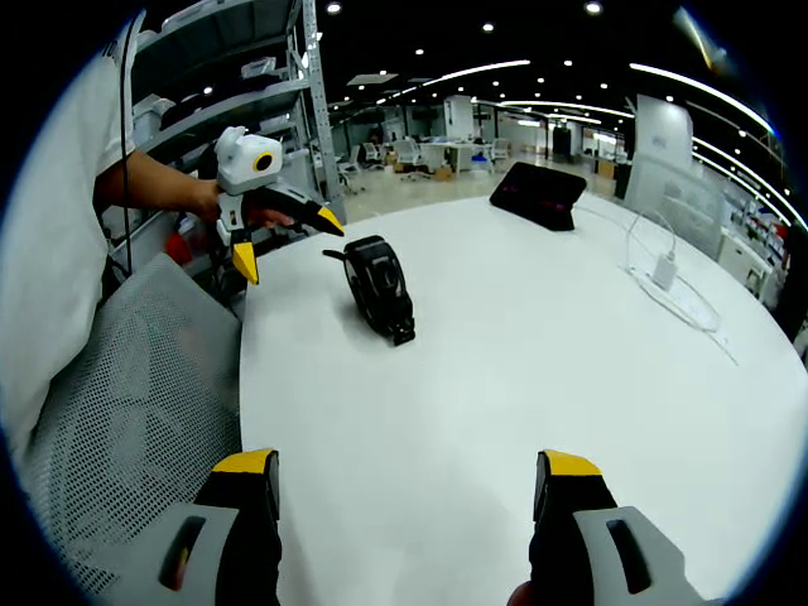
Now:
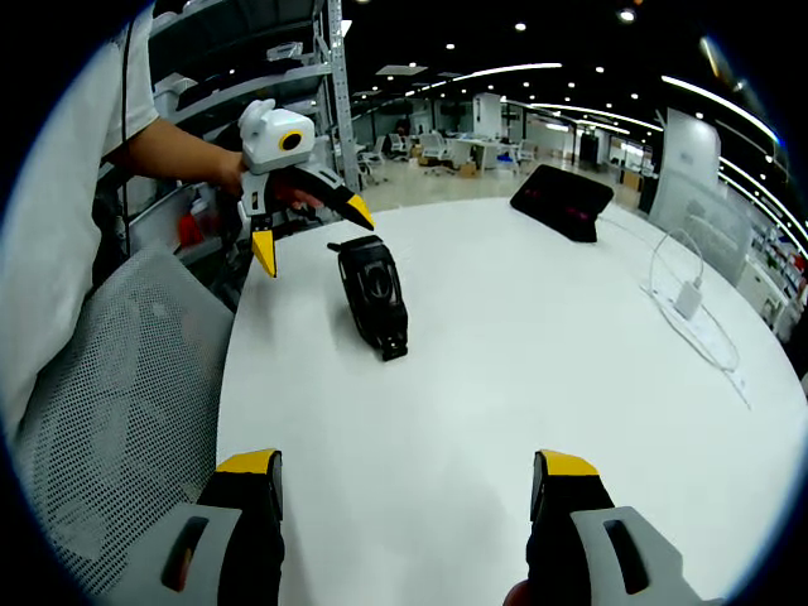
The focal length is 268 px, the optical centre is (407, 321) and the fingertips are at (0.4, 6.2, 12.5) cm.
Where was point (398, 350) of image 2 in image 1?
[407, 334]
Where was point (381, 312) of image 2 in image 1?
[389, 302]
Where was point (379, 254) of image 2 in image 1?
[383, 250]
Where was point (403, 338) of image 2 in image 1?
[410, 324]
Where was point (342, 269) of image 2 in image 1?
[349, 266]
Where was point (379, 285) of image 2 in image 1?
[387, 277]
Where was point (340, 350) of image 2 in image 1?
[352, 340]
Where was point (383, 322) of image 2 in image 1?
[391, 311]
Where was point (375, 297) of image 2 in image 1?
[384, 287]
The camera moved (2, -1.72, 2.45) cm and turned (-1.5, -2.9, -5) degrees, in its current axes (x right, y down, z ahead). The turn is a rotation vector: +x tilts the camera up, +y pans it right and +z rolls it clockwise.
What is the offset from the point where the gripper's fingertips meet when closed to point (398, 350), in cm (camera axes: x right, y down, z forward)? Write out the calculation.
In image 1: (407, 334)
Lens distortion: small
Without the rotation = (407, 334) rotated by (1.5, 2.9, 5) degrees = (420, 328)
Parallax in x = 420 - 398 = 22 px
Pixels from centre = 420 - 407 = 13 px
Depth = (focal length × move right - pixels from centre × move ahead) / parallax = (268 × 2 - 13 × 2.45) / 22 = (536 - 31.85) / 22 = 504.15 / 22 = 22.9 cm
Right of the camera = (x - centre x) × depth / focal length = (398 - 407) × 22.9 / 268 = -0.8 cm
Down from the camera = (y - centre y) × depth / focal length = (350 - 321) × 22.9 / 268 = 2.5 cm
Offset = (right, down, depth) - fingertips = (-0.8, 2.5, 22.9) - (0.4, 6.2, 12.5) = (-1.2, -3.7, 10.4) cm
Between the fingers? no
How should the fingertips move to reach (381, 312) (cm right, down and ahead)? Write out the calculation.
In image 1: (389, 302)
Lens distortion: small
Without the rotation = (389, 302) rotated by (1.5, 2.9, 5) degrees = (405, 294)
Parallax in x = 405 - 381 = 24 px
Pixels from centre = 405 - 407 = -2 px
Depth = (focal length × move right - pixels from centre × move ahead) / parallax = (268 × 2 - (-2) × 2.45) / 24 = (536 - (-4.9)) / 24 = 540.9 / 24 = 22.5 cm
Right of the camera = (x - centre x) × depth / focal length = (381 - 407) × 22.5 / 268 = -2.2 cm
Down from the camera = (y - centre y) × depth / focal length = (312 - 321) × 22.5 / 268 = -0.8 cm
Offset = (right, down, depth) - fingertips = (-2.2, -0.8, 22.5) - (0.4, 6.2, 12.5) = (-2.6, -7.0, 10.0) cm
Between the fingers? no
